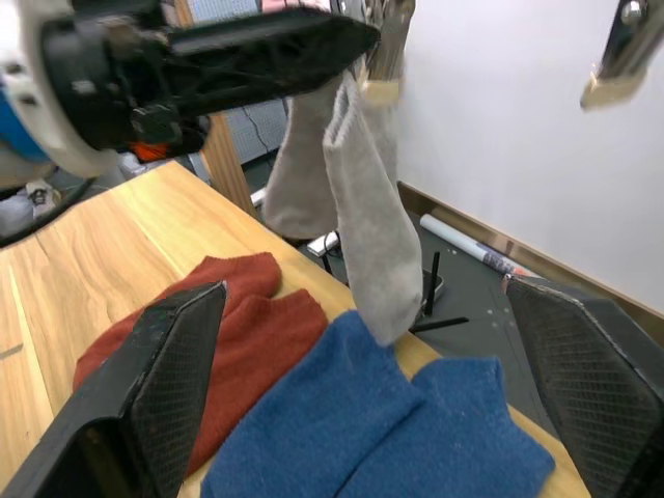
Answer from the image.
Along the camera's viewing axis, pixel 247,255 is 45.4 centimeters out.
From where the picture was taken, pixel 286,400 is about 29.8 centimeters away.
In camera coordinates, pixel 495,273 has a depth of 123.8 centimeters.
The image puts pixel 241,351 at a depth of 33.7 centimeters.
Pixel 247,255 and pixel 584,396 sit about 40.7 centimeters from each other.
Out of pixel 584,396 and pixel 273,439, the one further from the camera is pixel 273,439.
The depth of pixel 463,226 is 133.6 centimeters.
